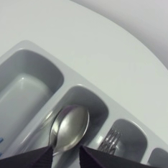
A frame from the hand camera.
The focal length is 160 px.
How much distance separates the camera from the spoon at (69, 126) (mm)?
about 200 mm

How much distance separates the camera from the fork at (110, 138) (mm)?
about 210 mm

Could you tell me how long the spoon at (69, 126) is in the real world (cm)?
about 6.9 cm

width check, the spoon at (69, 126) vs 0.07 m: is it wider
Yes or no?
no

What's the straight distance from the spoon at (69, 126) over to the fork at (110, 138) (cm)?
about 6.0 cm

